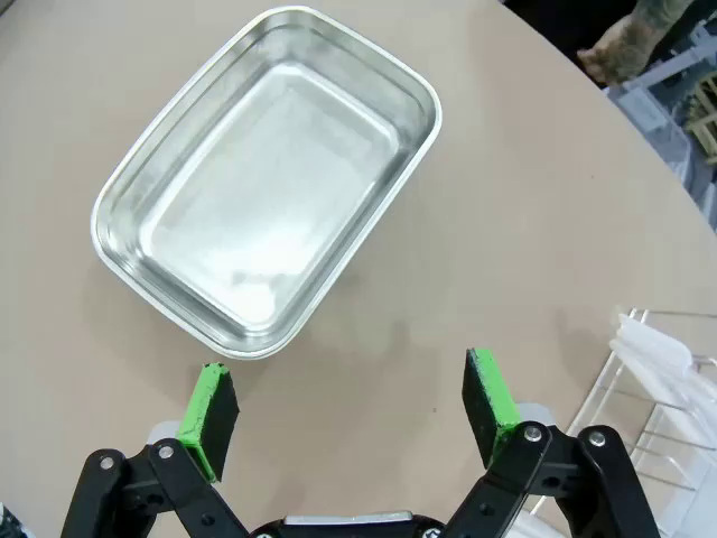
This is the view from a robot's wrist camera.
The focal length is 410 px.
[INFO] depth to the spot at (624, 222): 29.8 cm
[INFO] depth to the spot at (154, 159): 22.2 cm
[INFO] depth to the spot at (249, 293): 23.6 cm
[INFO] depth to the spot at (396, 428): 24.5 cm
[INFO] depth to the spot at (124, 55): 23.4 cm
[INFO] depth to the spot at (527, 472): 7.8 cm
